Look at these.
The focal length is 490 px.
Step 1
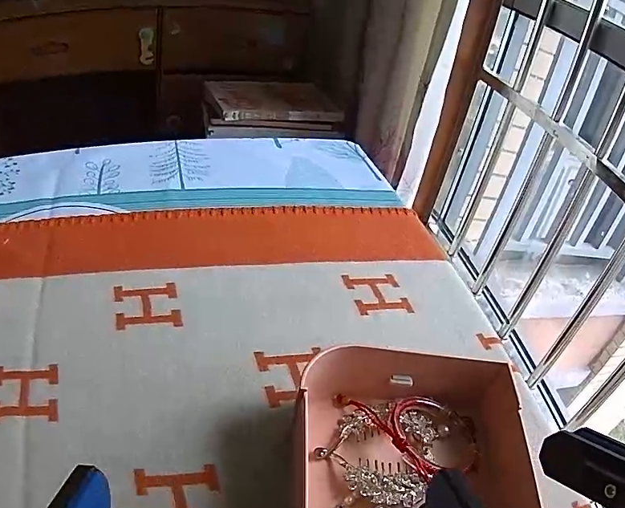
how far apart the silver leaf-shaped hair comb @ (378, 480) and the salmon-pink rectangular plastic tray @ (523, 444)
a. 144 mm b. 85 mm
b. 85 mm
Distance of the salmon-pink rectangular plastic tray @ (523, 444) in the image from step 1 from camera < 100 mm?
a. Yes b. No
b. No
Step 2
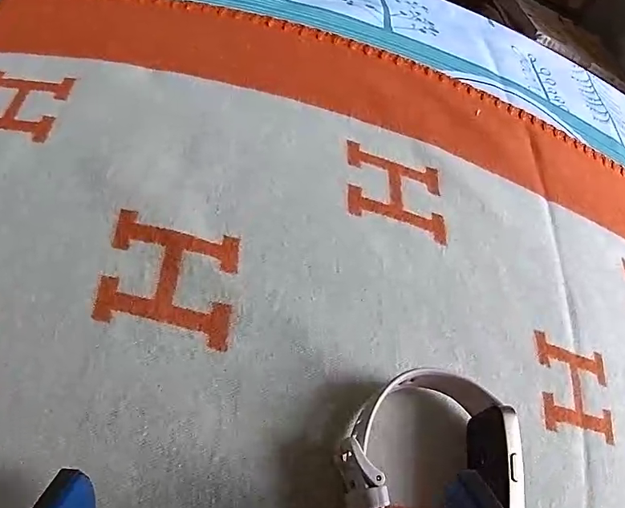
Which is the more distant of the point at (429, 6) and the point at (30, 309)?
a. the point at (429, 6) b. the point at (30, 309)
a. the point at (429, 6)
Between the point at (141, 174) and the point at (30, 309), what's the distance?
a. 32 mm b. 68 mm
b. 68 mm
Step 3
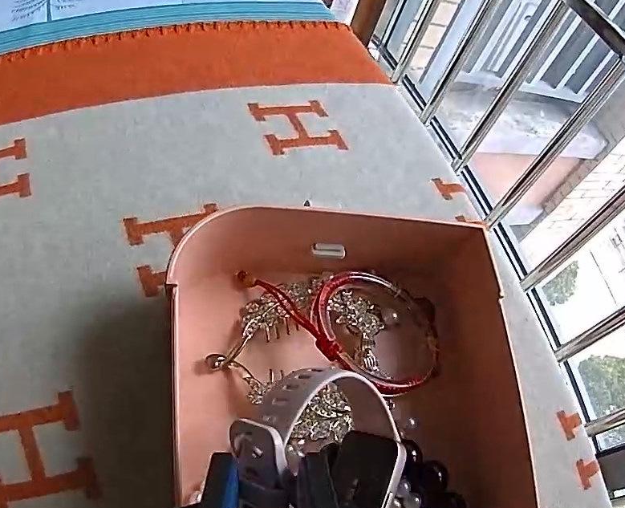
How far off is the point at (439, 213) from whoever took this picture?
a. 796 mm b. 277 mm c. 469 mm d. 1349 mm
b. 277 mm
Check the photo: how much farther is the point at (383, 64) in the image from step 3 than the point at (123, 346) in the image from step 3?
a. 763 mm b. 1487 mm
a. 763 mm
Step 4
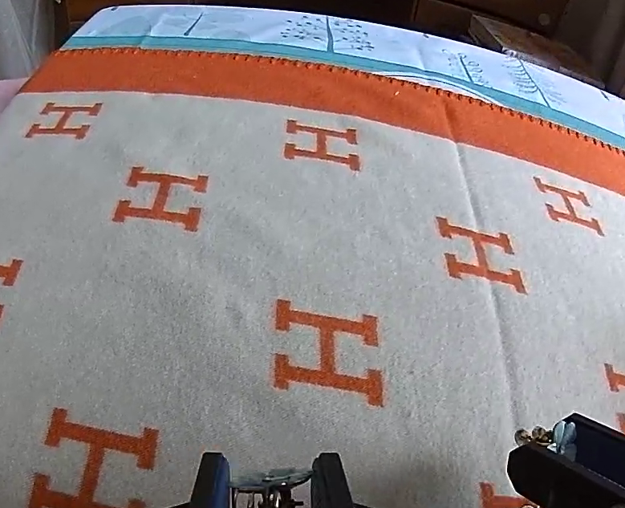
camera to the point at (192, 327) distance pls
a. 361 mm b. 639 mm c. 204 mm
c. 204 mm
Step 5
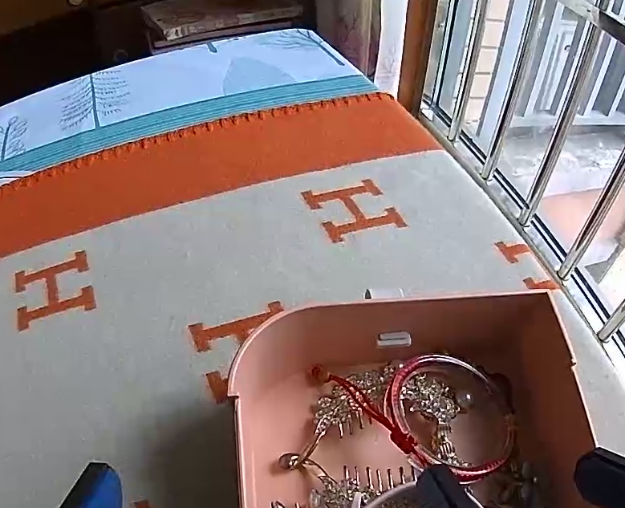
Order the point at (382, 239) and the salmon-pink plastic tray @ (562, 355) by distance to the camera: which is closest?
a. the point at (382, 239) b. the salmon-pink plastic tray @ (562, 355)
b. the salmon-pink plastic tray @ (562, 355)
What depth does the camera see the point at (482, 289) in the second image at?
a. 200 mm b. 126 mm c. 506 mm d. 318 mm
a. 200 mm
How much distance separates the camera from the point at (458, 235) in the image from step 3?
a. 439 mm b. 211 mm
b. 211 mm
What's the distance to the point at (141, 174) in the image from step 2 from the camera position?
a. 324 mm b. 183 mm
b. 183 mm
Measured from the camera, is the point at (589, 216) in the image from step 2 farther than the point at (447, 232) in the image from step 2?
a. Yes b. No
a. Yes
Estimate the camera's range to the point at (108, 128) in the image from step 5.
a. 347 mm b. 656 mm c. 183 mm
a. 347 mm
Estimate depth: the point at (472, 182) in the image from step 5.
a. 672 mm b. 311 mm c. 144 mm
b. 311 mm
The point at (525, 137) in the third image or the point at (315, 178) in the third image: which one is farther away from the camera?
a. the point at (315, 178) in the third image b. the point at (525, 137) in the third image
b. the point at (525, 137) in the third image
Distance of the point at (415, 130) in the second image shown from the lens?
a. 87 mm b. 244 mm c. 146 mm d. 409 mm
b. 244 mm
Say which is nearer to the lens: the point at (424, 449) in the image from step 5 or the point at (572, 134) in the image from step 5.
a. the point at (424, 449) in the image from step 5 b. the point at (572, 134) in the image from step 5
a. the point at (424, 449) in the image from step 5
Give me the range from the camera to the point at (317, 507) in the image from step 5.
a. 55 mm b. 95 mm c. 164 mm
c. 164 mm
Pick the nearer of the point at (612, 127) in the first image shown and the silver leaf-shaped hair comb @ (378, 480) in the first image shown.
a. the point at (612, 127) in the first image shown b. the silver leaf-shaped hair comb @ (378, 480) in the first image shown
b. the silver leaf-shaped hair comb @ (378, 480) in the first image shown
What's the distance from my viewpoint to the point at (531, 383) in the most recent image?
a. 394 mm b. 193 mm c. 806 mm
b. 193 mm
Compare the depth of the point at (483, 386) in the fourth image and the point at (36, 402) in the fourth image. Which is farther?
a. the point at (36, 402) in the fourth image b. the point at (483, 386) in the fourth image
b. the point at (483, 386) in the fourth image
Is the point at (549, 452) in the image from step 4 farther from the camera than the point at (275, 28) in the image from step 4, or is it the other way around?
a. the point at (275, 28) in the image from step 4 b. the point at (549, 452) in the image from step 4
a. the point at (275, 28) in the image from step 4
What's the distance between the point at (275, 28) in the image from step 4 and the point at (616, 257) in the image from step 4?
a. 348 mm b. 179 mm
a. 348 mm
